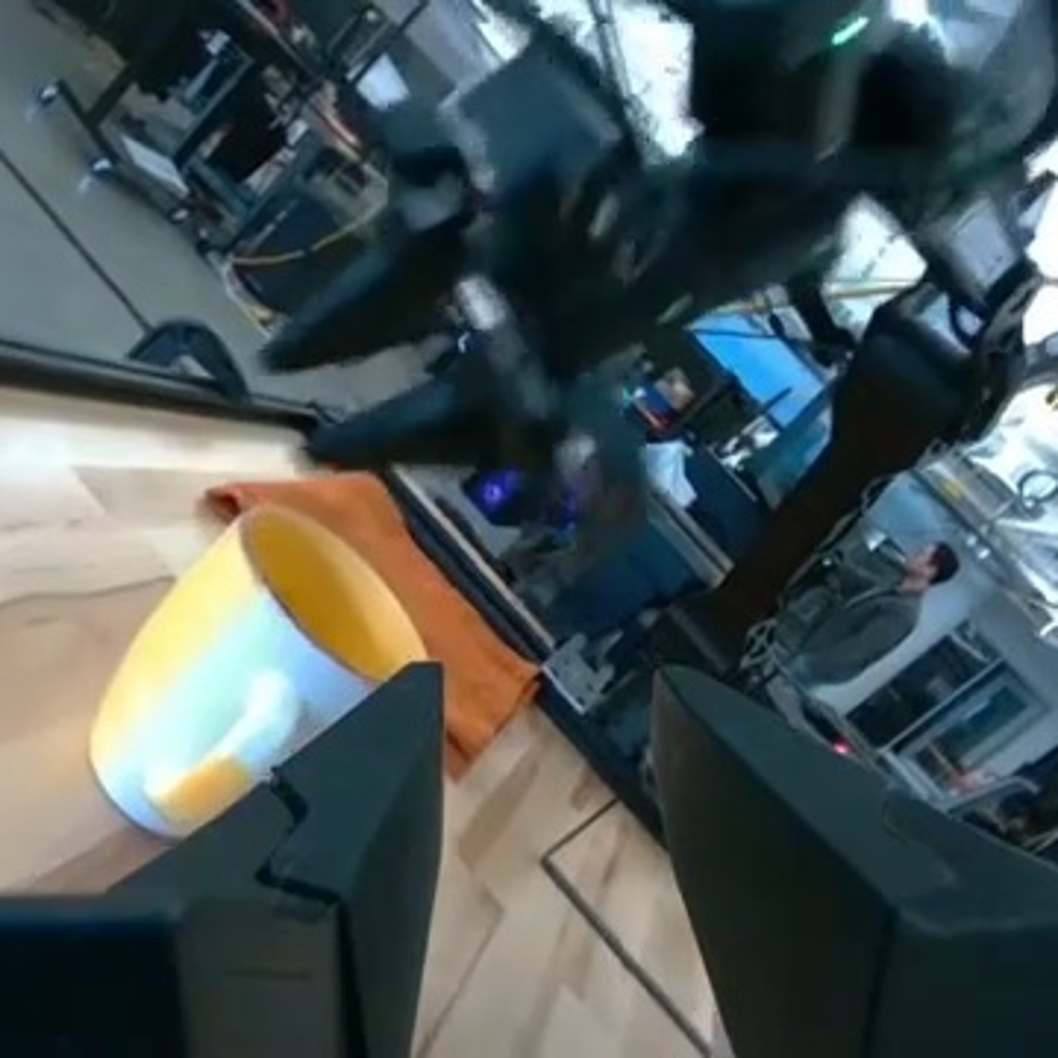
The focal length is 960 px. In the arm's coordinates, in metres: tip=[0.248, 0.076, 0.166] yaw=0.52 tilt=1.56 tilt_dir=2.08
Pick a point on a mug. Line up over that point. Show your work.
Mug: pixel (257, 674)
Where the gripper would land: below the image
Gap right in the image ≈ 0.008 m
Gap up in the image ≈ 0.165 m
Image right, in the arm's axes = (cos(yaw), sin(yaw)) = (cos(0.52), sin(0.52)) = (0.868, 0.497)
Image up, in the arm's axes = (-sin(yaw), cos(yaw)) = (-0.497, 0.868)
Move = gap right * image right + gap up * image up = 0.008 * (0.868, 0.497) + 0.165 * (-0.497, 0.868) = (-0.075, 0.147) m
Goal = tip + move = (0.248, 0.076) + (-0.075, 0.147) = (0.173, 0.223) m
Distance to move = sqrt((-0.075)^2 + 0.147^2) = 0.165 m
Lined up already (within 0.02 m)? 0.165 >= 0.02, so no
